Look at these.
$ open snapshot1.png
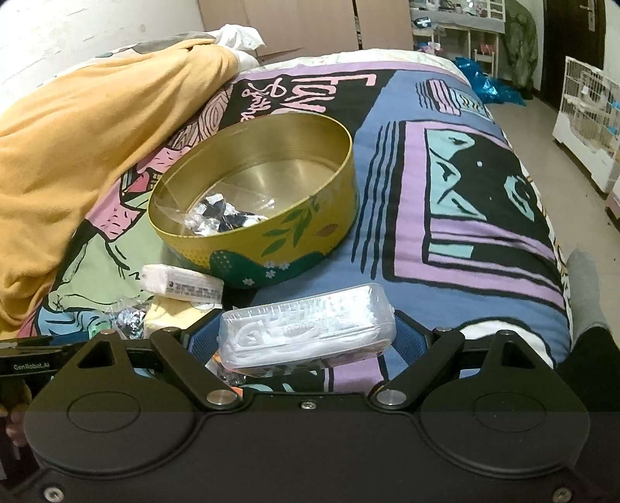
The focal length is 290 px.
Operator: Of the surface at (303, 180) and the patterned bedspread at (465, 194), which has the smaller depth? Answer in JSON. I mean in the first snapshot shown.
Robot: {"answer": "patterned bedspread at (465, 194)"}
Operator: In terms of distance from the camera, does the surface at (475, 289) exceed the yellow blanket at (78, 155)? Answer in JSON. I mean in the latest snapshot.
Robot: {"answer": false}
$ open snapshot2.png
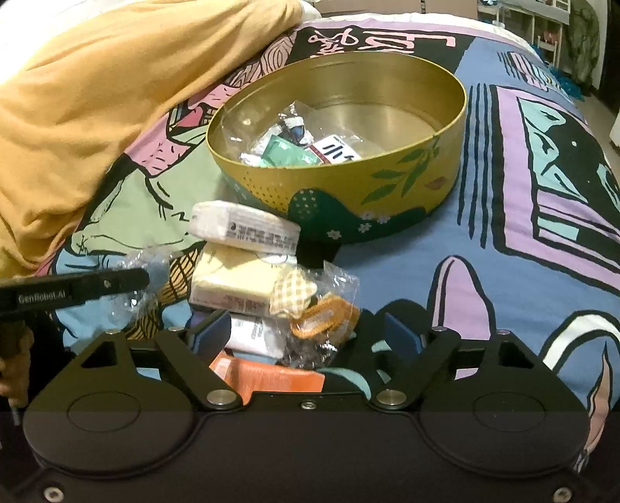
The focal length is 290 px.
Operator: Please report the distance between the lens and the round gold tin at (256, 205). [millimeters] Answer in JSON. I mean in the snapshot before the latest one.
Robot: {"answer_mm": 395}
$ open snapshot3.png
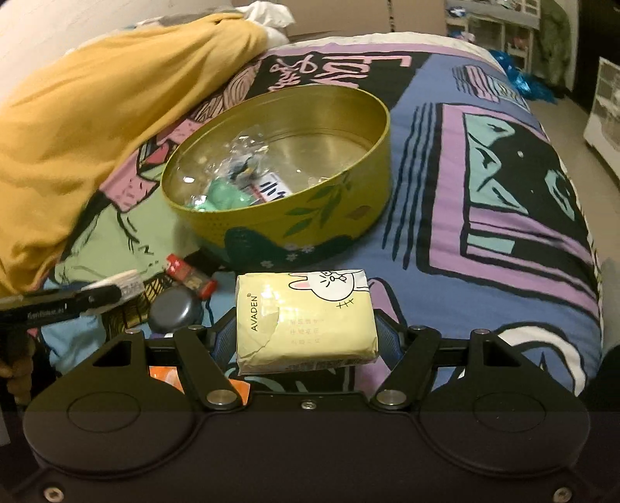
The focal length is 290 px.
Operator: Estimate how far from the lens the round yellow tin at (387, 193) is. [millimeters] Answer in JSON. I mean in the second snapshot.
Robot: {"answer_mm": 206}
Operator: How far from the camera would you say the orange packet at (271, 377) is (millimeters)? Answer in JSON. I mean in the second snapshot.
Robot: {"answer_mm": 166}
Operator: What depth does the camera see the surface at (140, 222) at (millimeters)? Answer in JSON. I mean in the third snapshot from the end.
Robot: {"answer_mm": 440}
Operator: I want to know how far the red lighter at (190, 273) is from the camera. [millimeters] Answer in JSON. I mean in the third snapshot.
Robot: {"answer_mm": 297}
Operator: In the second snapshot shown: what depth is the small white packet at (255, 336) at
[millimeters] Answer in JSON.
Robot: {"answer_mm": 195}
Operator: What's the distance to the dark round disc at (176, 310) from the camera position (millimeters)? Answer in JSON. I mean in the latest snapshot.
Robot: {"answer_mm": 252}
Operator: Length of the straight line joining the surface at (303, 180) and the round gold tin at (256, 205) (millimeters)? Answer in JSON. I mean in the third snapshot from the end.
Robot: {"answer_mm": 81}
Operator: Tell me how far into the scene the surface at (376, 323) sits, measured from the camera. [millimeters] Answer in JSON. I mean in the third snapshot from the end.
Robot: {"answer_mm": 112}
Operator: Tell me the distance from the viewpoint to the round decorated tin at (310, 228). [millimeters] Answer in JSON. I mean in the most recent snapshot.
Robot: {"answer_mm": 247}
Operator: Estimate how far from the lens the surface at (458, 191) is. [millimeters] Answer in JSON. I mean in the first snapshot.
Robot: {"answer_mm": 331}
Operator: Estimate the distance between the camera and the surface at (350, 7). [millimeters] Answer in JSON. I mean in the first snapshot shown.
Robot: {"answer_mm": 1527}
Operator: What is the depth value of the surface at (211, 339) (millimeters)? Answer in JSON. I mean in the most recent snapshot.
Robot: {"answer_mm": 98}
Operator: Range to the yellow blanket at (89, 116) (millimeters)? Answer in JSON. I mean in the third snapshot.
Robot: {"answer_mm": 423}
